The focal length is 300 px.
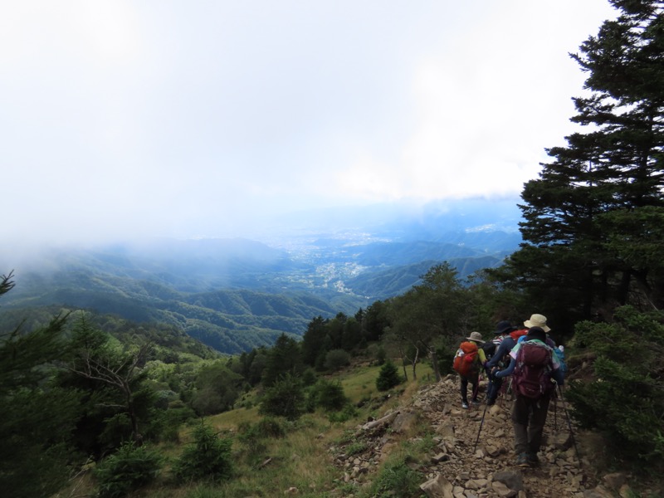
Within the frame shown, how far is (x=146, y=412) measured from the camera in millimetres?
12758

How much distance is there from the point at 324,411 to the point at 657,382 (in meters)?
18.3

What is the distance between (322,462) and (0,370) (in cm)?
767

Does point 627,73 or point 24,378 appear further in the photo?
point 627,73

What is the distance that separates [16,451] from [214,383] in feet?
171

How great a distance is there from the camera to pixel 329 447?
984cm

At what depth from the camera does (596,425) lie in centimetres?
572

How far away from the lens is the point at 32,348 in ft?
19.1

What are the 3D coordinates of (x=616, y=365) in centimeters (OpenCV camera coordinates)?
(484, 199, 508)

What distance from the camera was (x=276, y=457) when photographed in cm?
944

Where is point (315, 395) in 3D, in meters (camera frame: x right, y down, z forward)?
(-1.30, 11.77, 23.97)

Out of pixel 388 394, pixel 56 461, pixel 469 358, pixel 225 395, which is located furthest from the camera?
pixel 225 395

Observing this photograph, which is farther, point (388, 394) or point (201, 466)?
point (388, 394)

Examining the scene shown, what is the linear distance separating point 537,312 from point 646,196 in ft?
21.3

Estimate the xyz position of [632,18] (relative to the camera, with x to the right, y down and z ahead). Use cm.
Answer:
(876, -673, 871)

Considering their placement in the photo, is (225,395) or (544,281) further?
(225,395)

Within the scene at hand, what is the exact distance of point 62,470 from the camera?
580cm

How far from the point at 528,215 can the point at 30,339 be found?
57.0 feet

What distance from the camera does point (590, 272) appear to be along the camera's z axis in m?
12.7

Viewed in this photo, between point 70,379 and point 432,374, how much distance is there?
27.4 m

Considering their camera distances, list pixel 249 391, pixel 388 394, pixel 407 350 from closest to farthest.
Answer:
1. pixel 388 394
2. pixel 407 350
3. pixel 249 391

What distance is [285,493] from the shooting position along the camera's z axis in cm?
711

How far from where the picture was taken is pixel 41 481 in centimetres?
539
